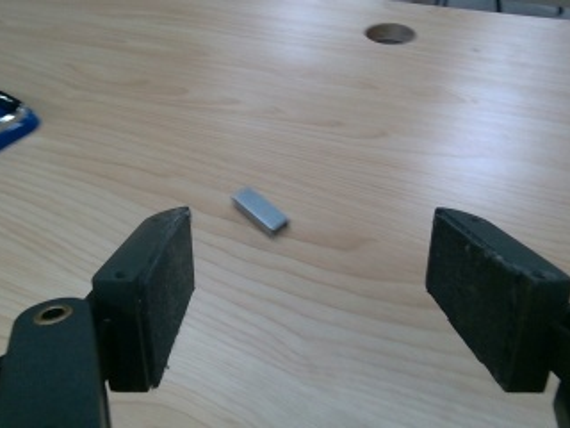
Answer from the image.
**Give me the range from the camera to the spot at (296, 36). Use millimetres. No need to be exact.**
384 mm or so.

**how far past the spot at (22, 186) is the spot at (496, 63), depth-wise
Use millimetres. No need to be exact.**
80 mm behind.

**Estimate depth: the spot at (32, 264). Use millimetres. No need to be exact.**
Roughly 210 mm.

